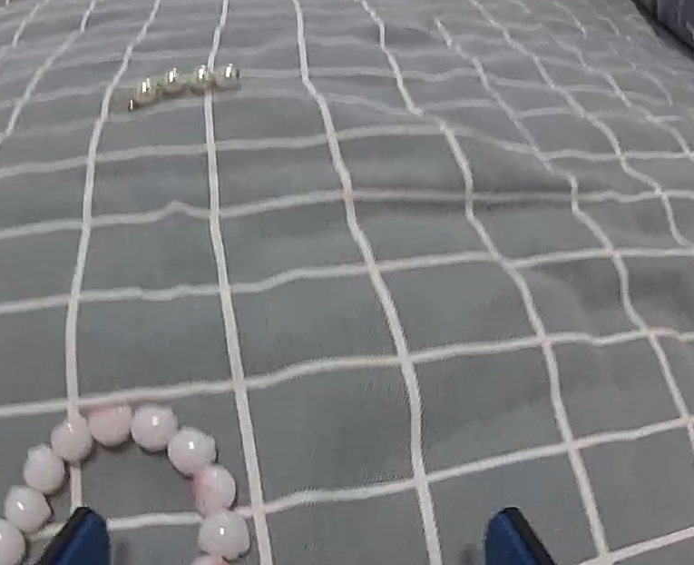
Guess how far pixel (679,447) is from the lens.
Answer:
around 15.6 centimeters
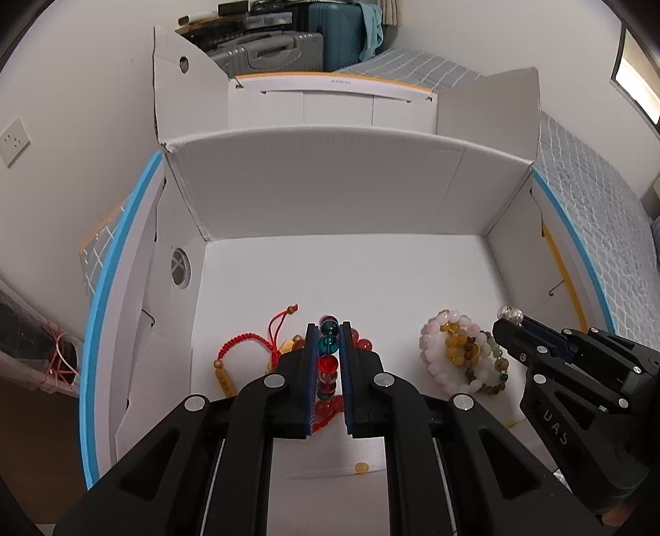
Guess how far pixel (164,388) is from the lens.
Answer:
around 13.4 centimeters
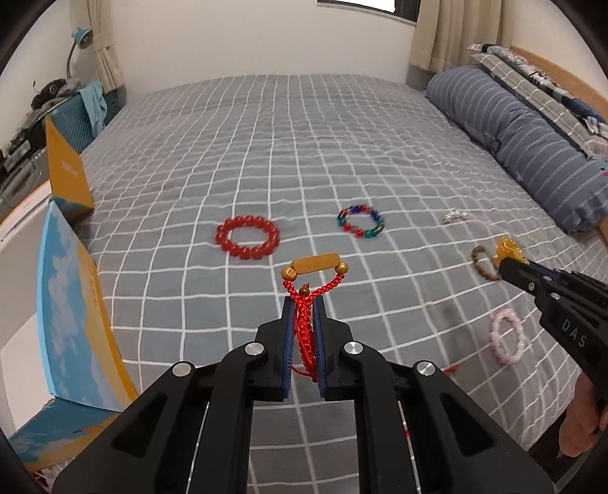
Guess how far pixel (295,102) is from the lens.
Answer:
around 68.5 centimeters
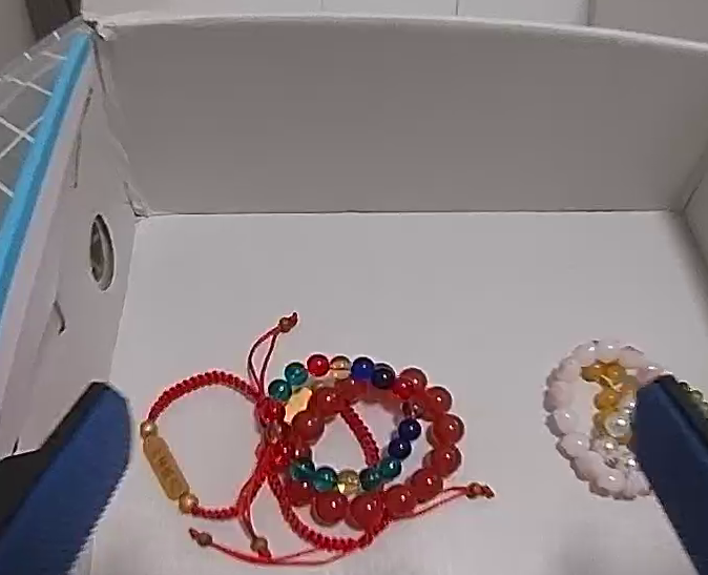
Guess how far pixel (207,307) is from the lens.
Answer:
around 30.7 centimeters
